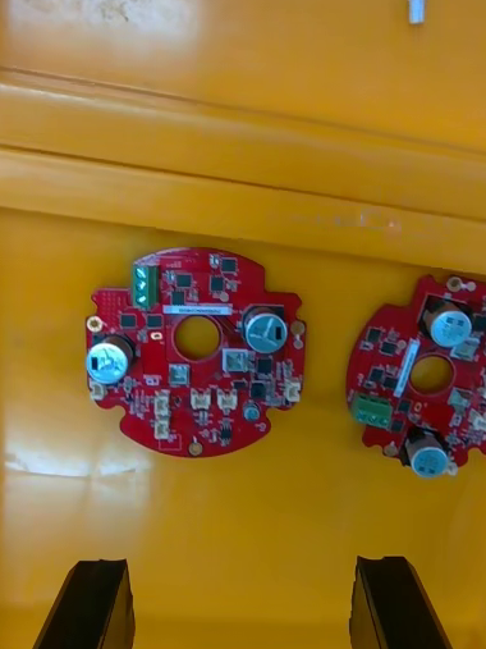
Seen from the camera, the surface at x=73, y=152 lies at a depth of 13 centimeters.
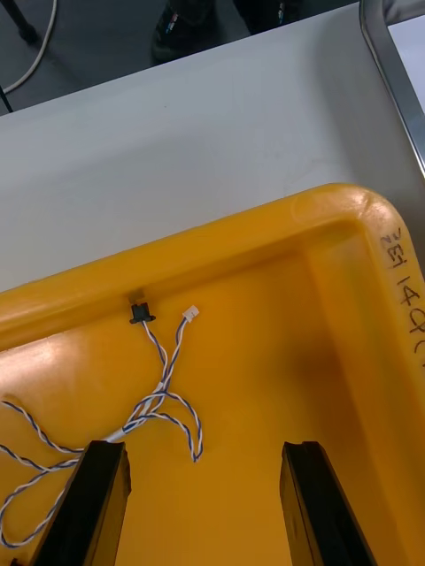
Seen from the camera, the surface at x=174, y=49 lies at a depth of 95 centimeters.
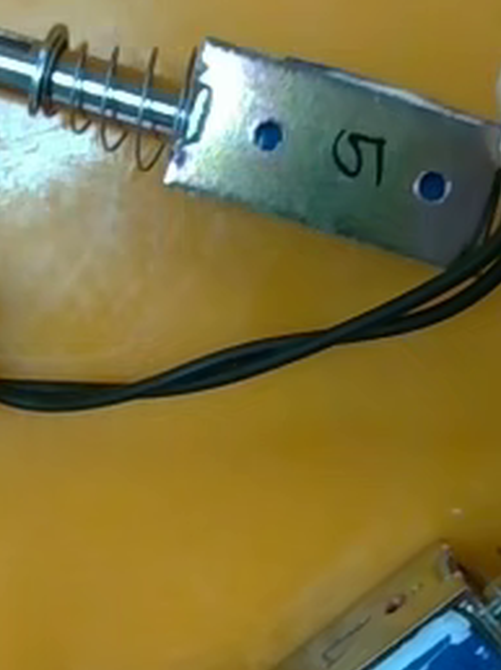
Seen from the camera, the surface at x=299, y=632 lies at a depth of 12 centimeters.
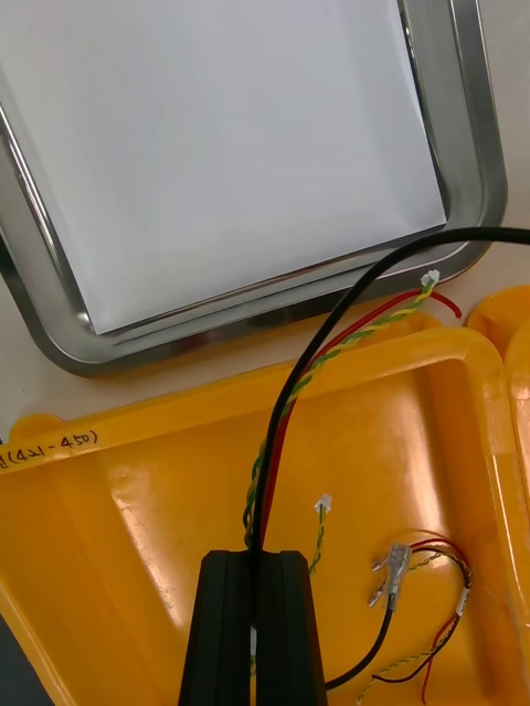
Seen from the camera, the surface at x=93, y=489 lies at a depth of 31 centimeters.
